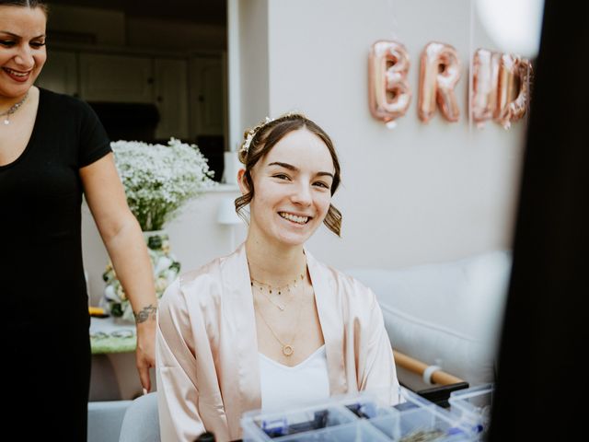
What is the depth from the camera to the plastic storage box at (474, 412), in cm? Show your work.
Opposite edges: (473, 386), (473, 441)
Actual size parallel to the image plane ≈ 7.5 cm
Size in the image = 441 - 386 = 55 px
Focal length ≈ 590 px
Depth = focal length * actual size / size in the image = 590 * 7.5 / 55 = 80.5 cm
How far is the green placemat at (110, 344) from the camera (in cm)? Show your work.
Opposite edges: (91, 346), (135, 344)
Actual size parallel to the image plane ≈ 14.8 cm
Size in the image = sqrt((135 - 91)^2 + (346 - 344)^2) = 44 px
Depth = focal length * actual size / size in the image = 590 * 14.8 / 44 = 198.5 cm
